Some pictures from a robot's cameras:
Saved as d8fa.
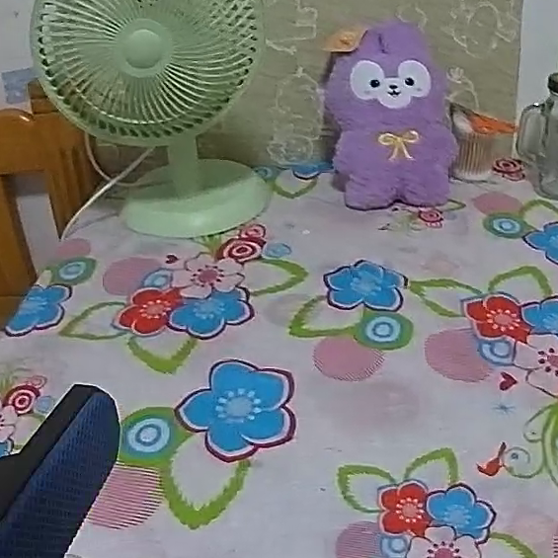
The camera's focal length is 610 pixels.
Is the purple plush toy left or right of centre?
right
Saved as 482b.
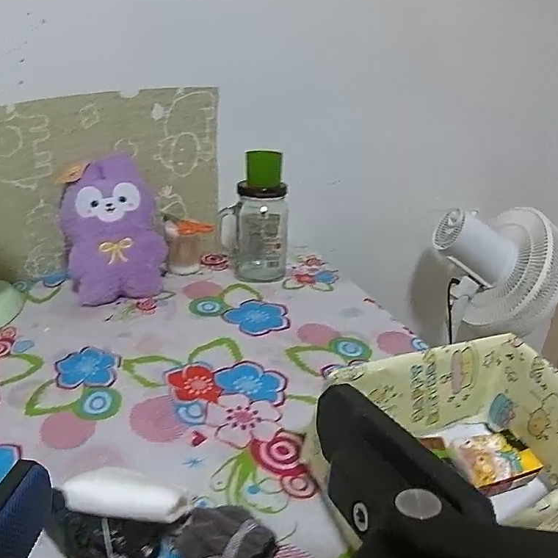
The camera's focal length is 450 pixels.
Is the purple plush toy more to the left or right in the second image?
left
